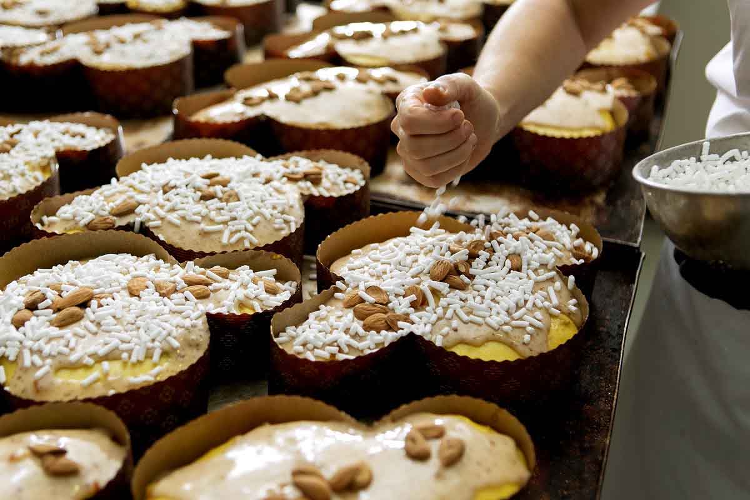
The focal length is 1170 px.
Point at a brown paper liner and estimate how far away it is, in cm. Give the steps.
Pixel: (201, 150)
Edge pixels: (147, 147), (301, 260)
Size in pixels = √((301 − 147)² + (260 − 147)²) = 191 px
Physical size ≈ 17.5 cm
Depth = focal length × physical size ÷ size in pixels = 1170 × 17.5 ÷ 191 = 107.2 cm
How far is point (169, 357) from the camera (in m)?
0.81
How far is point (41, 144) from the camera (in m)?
1.07
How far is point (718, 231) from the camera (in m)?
0.81
